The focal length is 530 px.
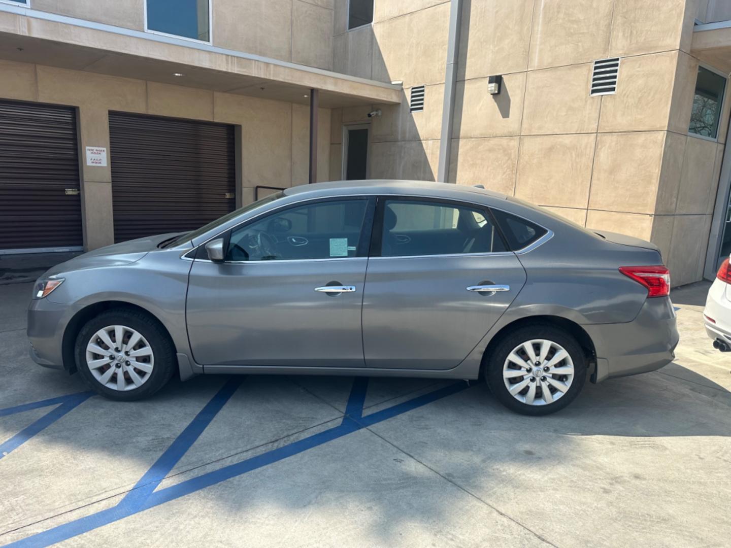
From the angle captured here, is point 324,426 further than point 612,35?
No

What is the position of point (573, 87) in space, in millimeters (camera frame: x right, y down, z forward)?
(3263, -2921, 8305)

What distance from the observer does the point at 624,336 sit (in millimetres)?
3836

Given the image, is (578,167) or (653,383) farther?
(578,167)

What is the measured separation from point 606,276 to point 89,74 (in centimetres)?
933

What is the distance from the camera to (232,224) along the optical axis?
13.1 feet

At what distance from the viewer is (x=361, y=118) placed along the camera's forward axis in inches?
473

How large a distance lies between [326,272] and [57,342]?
6.87 feet

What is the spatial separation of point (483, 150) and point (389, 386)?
634 cm

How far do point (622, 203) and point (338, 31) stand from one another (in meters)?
7.98

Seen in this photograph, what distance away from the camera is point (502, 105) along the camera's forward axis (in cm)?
928

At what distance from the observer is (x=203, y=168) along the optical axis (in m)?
11.3

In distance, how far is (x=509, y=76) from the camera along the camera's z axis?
915cm

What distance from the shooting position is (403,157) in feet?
36.7

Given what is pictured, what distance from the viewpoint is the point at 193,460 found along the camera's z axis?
3.30m

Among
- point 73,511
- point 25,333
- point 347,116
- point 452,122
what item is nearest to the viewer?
point 73,511

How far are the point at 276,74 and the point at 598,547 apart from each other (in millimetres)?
8512

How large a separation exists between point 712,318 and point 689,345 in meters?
1.47

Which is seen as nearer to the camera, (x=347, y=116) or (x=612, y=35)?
(x=612, y=35)

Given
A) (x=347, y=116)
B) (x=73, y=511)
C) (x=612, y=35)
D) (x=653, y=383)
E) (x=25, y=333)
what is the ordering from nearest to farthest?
(x=73, y=511) → (x=653, y=383) → (x=25, y=333) → (x=612, y=35) → (x=347, y=116)

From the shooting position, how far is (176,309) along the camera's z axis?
3871mm

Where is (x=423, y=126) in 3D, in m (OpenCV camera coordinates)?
(1.17, -2.98, 10.71)

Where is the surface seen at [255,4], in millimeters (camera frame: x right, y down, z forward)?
(-2284, -5597, 11023)
